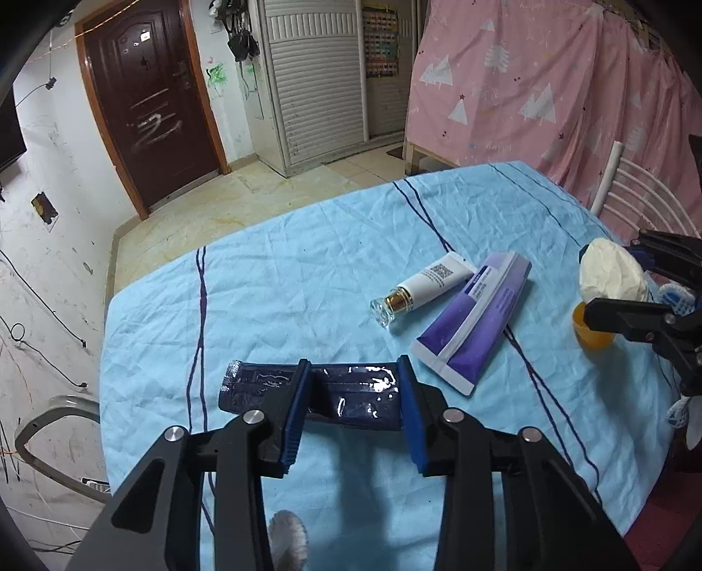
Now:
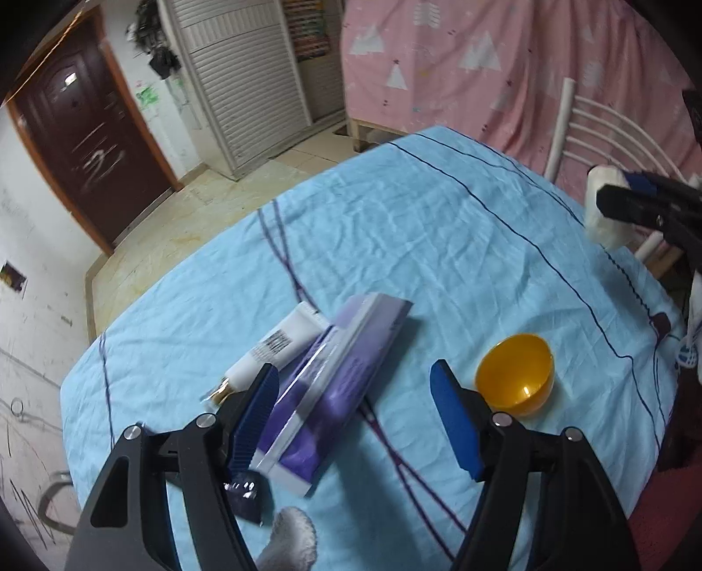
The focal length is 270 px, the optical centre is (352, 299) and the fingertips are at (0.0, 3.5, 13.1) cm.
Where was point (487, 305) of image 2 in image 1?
[569, 283]
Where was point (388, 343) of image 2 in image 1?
[521, 286]
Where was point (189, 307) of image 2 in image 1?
[333, 237]
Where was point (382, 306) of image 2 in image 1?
[518, 260]
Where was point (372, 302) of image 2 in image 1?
[513, 256]
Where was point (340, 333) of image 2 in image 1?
[494, 270]
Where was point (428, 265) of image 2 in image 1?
[531, 250]
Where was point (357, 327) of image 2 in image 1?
[506, 269]
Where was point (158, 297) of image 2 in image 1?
[290, 224]
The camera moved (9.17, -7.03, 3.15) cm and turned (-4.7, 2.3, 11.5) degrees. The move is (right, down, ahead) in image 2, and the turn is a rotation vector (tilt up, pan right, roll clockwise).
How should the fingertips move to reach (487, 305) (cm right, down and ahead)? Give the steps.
In image 1: (569, 283)
Lens distortion: too large to triangulate
Estimated depth ≈ 15.4 cm
Right of the camera ≈ 8.4 cm
Down from the camera ≈ 0.3 cm
Offset = (right, down, depth) - fingertips = (8.4, 0.3, 15.4) - (0.0, 3.5, 13.1) = (8.4, -3.2, 2.3) cm
Would closing now pinch that exact spot? no
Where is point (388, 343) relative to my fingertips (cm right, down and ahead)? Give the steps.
In image 1: (521, 286)
Lens distortion: too large to triangulate
Estimated depth ≈ 13.8 cm
Right of the camera = (x - centre x) × depth / focal length = (388 - 352) × 13.8 / 270 = 1.8 cm
Down from the camera = (y - centre y) × depth / focal length = (343 - 299) × 13.8 / 270 = 2.2 cm
Offset = (right, down, depth) - fingertips = (1.8, 2.2, 13.8) - (0.0, 3.5, 13.1) = (1.8, -1.3, 0.7) cm
Would closing now pinch that exact spot? maybe
